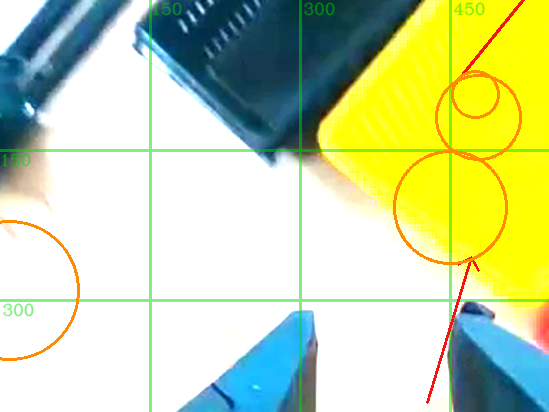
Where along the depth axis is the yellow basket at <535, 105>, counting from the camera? 0.318 m
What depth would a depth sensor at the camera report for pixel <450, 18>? 0.292 m
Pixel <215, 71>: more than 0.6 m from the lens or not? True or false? False
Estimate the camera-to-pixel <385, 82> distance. 0.287 m
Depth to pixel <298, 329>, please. 0.093 m
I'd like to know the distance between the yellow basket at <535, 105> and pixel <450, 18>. 0.074 m
